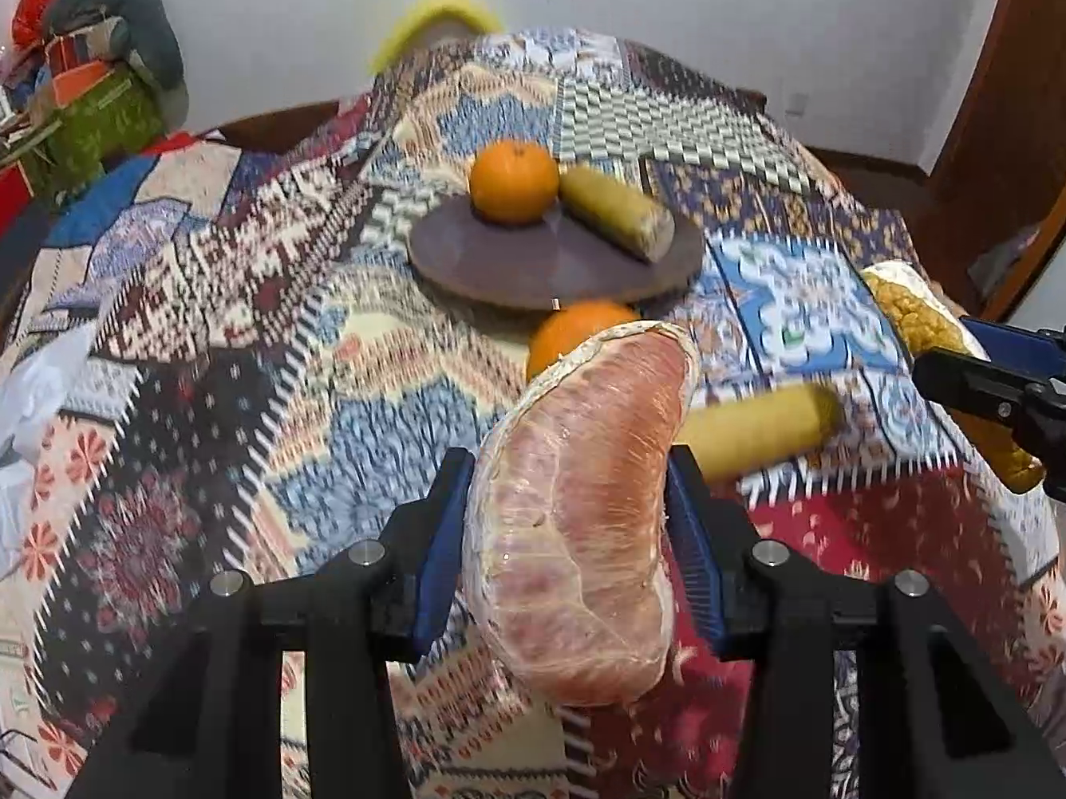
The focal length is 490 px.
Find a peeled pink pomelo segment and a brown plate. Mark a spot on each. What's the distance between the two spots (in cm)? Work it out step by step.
Peeled pink pomelo segment: pixel (567, 589), depth ≈ 8.6 cm
Brown plate: pixel (545, 265), depth ≈ 31.1 cm
Gap in the image plane ≈ 9.4 cm
Depth gap = 31.1 − 8.6 = 22.5 cm
Straight-line distance = √(gap in the image plane² + depth gap²) = √(9.4² + 22.5²) = 24.4 cm
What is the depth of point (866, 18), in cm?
126.9
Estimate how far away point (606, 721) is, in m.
0.132
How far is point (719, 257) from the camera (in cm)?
31.9
